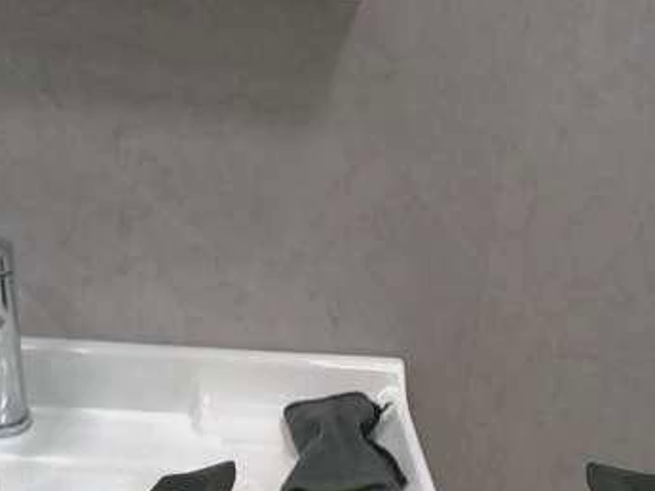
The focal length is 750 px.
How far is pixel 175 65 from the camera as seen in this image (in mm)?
719

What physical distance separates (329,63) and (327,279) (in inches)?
8.68

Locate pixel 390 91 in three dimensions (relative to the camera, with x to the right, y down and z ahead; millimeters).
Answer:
(61, -148, 736)

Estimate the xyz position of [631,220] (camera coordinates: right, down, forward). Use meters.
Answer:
(0.327, -0.027, 0.789)

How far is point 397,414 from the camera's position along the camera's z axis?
2.451 ft

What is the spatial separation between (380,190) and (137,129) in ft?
0.797

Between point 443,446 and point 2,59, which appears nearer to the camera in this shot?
point 2,59

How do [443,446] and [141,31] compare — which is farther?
[443,446]

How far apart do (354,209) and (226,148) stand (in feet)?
0.459

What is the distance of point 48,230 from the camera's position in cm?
76.0

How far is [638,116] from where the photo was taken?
75.5cm

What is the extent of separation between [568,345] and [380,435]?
255mm

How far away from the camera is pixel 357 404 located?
73.3cm

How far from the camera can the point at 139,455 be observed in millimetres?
731

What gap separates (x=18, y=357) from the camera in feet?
2.385

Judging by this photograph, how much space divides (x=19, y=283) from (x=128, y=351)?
12.7 centimetres

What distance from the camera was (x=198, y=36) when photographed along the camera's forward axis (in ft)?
2.335

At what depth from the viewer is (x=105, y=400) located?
31.22 inches

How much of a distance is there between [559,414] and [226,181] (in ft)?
1.544

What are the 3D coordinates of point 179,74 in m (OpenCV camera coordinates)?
(-0.138, -0.159, 0.721)
